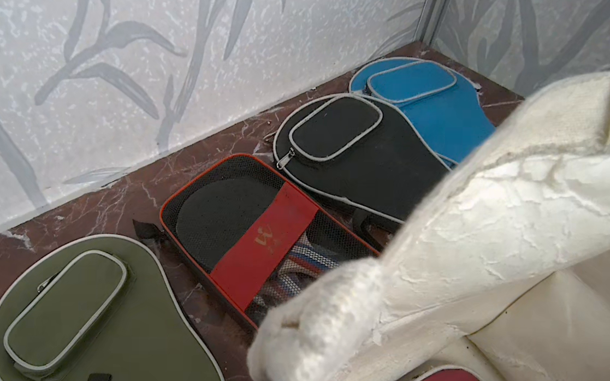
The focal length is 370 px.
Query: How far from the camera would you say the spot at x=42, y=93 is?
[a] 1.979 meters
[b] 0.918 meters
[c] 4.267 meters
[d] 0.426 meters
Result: d
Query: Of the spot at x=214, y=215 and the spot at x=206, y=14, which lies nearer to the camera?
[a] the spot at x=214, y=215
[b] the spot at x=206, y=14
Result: a
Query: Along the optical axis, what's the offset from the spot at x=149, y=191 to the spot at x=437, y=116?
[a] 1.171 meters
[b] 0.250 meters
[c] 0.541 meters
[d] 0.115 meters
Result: d
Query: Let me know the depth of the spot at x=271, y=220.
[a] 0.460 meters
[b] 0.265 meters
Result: a
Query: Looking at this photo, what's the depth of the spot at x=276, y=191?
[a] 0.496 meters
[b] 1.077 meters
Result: a
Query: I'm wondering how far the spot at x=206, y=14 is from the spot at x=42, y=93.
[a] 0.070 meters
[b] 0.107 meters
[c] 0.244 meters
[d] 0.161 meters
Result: c
